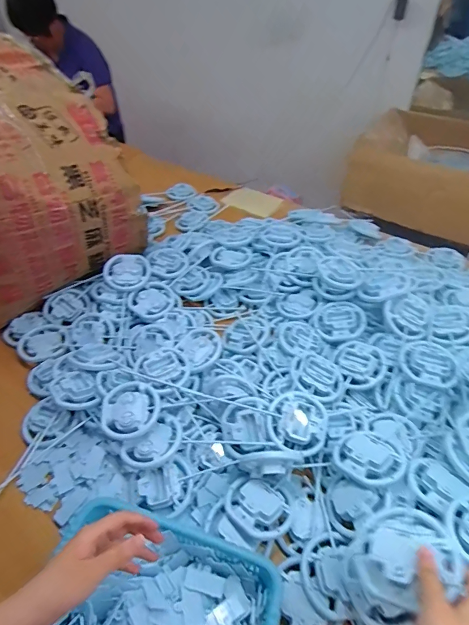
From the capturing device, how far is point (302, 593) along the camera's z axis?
510mm

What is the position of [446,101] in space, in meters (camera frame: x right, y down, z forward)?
(1.042, -1.037, 1.860)

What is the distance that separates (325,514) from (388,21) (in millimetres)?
1781

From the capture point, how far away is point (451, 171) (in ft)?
4.410

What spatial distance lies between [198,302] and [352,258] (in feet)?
1.285

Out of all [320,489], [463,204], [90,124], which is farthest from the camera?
[463,204]

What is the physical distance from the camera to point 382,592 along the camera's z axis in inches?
15.35

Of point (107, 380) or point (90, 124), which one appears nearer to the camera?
point (107, 380)

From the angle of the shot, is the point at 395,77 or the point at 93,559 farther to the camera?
the point at 395,77

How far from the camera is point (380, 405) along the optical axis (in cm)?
70.5

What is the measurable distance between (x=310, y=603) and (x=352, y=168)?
1.410 m

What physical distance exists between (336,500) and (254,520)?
12.7 centimetres

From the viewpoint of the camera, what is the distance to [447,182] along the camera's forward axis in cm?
135.7

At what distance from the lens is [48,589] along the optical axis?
1.159ft

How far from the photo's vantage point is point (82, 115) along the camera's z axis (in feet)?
3.109

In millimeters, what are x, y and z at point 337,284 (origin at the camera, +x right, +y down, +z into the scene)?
(224, -61, 824)

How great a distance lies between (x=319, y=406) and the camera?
65.4cm

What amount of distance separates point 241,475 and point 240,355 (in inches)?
9.50

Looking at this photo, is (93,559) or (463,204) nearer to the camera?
(93,559)

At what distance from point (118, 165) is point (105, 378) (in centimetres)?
55.5

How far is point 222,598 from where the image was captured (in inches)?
19.50

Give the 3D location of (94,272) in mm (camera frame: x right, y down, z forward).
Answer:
(-373, -106, 1006)

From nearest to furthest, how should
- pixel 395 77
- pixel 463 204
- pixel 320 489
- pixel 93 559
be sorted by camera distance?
pixel 93 559 → pixel 320 489 → pixel 463 204 → pixel 395 77
